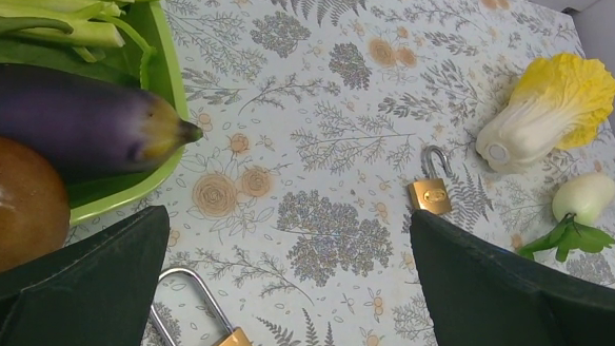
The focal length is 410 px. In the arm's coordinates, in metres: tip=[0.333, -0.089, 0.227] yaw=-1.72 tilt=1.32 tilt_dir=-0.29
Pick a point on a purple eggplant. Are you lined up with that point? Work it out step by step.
Purple eggplant: pixel (97, 129)
Spot straight below the gripper: (167, 284)
Offset right in the picture ≈ -0.069 m
Offset up in the picture ≈ 0.066 m
Picture right, in the arm's axes = (cos(yaw), sin(yaw)) = (cos(-1.72), sin(-1.72)) = (-0.149, -0.989)
Picture up, in the arm's axes = (-sin(yaw), cos(yaw)) = (0.989, -0.149)
Move = offset right × picture right + offset up × picture up = -0.069 × (-0.149, -0.989) + 0.066 × (0.989, -0.149) = (0.076, 0.058) m
Goal = tip + move = (0.333, -0.089) + (0.076, 0.058) = (0.409, -0.031) m
Distance to move = √(0.076² + 0.058²) = 0.096 m
Lined up (within 0.02 m)? 0.096 ≥ 0.02, so no
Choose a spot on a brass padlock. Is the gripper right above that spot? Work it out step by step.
Brass padlock: pixel (428, 192)
Spot straight below the gripper: (167, 284)
Offset right in the picture ≈ 0.261 m
Offset up in the picture ≈ 0.110 m
Picture right, in the arm's axes = (cos(yaw), sin(yaw)) = (cos(-1.72), sin(-1.72)) = (-0.149, -0.989)
Picture up, in the arm's axes = (-sin(yaw), cos(yaw)) = (0.989, -0.149)
Move = offset right × picture right + offset up × picture up = 0.261 × (-0.149, -0.989) + 0.110 × (0.989, -0.149) = (0.070, -0.275) m
Goal = tip + move = (0.333, -0.089) + (0.070, -0.275) = (0.403, -0.364) m
Distance to move = √(0.070² + (-0.275)²) = 0.284 m
Lined up (within 0.02 m)? 0.284 ≥ 0.02, so no
